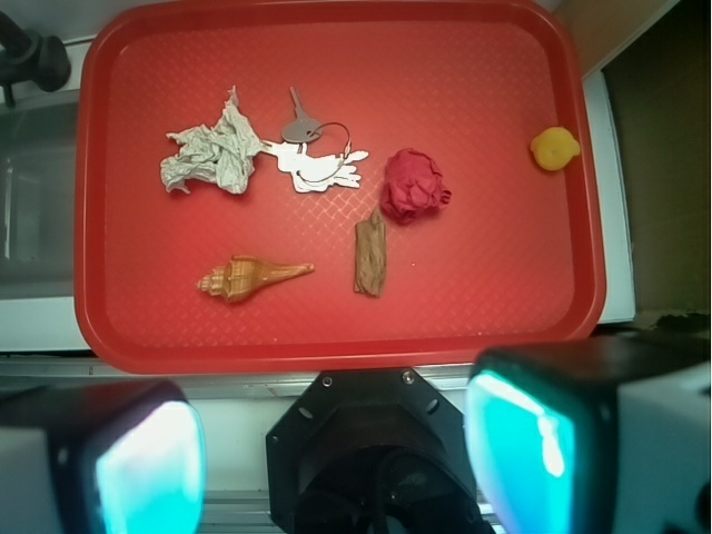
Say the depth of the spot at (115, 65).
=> 280 mm.
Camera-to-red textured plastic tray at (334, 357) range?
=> 258 mm.
